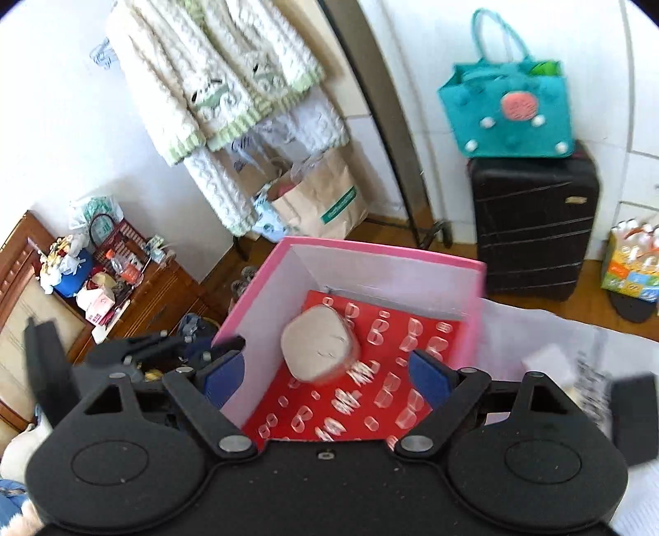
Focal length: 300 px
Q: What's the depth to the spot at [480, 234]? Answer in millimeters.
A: 772 millimeters
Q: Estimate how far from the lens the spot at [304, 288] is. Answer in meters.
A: 0.363 meters
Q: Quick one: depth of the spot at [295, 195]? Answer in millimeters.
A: 1049 millimeters
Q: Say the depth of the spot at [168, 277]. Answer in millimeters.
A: 1055 millimeters
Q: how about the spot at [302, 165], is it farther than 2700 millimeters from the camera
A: No
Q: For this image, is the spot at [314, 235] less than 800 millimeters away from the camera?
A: No
